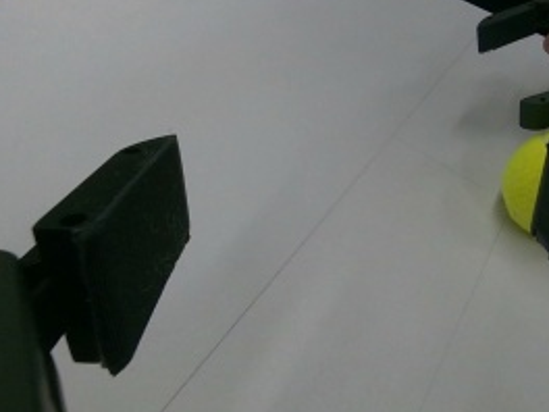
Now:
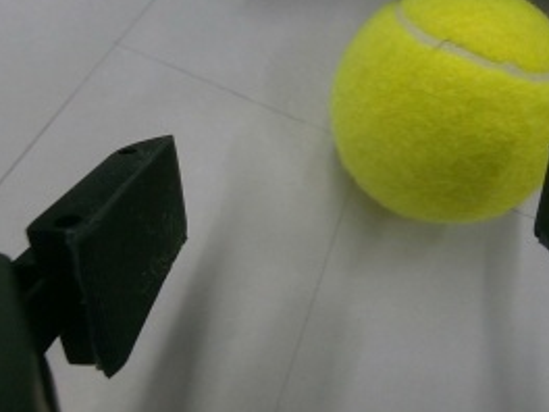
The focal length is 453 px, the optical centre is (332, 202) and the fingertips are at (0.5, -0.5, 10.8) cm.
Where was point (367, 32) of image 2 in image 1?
[518, 153]
